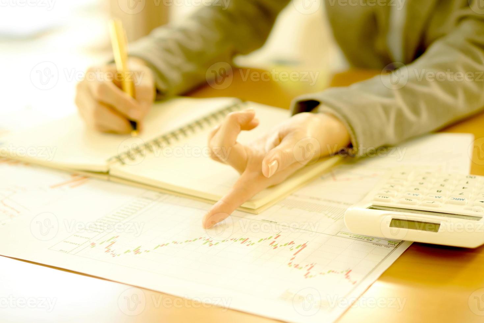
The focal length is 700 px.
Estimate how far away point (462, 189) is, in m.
0.538
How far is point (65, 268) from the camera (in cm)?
49.5
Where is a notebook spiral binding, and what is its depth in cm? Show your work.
Position in the image: (174, 135)
Endpoints: (109, 164), (245, 104)
Size in pixels = √((245 − 109)² + (164 − 104)²) = 149 px
Physical size ≈ 15.0 cm
Depth = focal length × physical size / size in pixels = 700 × 15.0 / 149 = 70.5 cm
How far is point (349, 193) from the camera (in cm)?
58.0
